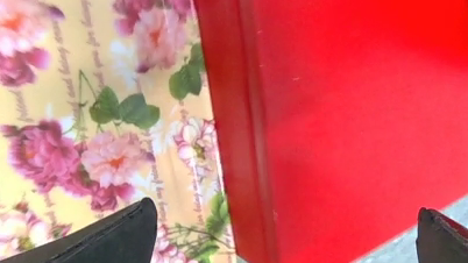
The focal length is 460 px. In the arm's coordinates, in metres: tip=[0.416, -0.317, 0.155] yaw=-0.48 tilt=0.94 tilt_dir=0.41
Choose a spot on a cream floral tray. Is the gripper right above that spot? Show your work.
Cream floral tray: pixel (73, 108)
Where the gripper would land: (134, 154)
Error right in the picture ≈ -0.029 m
Error up in the picture ≈ 0.027 m
Picture right, in the arm's axes = (cos(yaw), sin(yaw)) = (cos(-0.48), sin(-0.48)) = (0.887, -0.462)
Picture up, in the arm's axes = (-sin(yaw), cos(yaw)) = (0.462, 0.887)
Move = error right × picture right + error up × picture up = -0.029 × (0.887, -0.462) + 0.027 × (0.462, 0.887) = (-0.013, 0.037) m
Target = tip + move = (0.416, -0.317) + (-0.013, 0.037) = (0.403, -0.280) m
Length of the move = √((-0.013)² + 0.037²) = 0.039 m
Lined up (within 0.02 m)? 0.039 ≥ 0.02, so no
